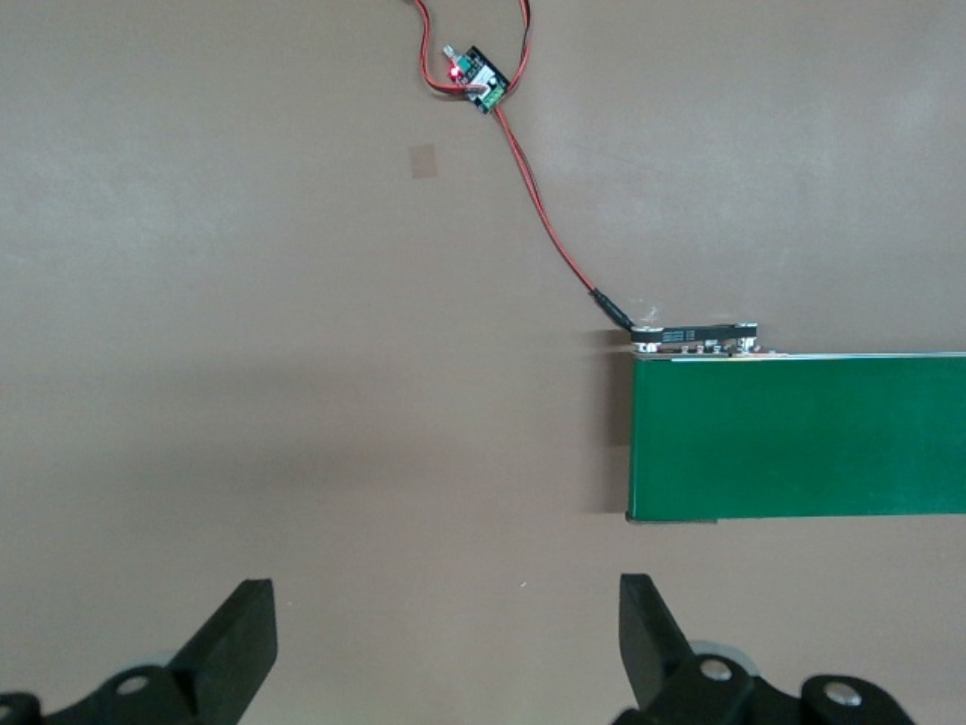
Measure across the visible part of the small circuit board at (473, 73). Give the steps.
Real size ≈ 6.7 cm
Edge pixels: (447, 45), (499, 101)
Apparent size = √((499 - 447)² + (101 - 45)²) = 76 px
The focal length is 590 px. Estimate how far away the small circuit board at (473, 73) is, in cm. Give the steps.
Distance = focal length × real size / apparent size = 590 × 6.7 / 76 = 52.0 cm
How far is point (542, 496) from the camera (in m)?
0.600
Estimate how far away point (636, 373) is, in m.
0.515
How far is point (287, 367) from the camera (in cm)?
57.3
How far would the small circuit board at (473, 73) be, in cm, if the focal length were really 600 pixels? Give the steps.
Distance = focal length × real size / apparent size = 600 × 6.7 / 76 = 52.9 cm
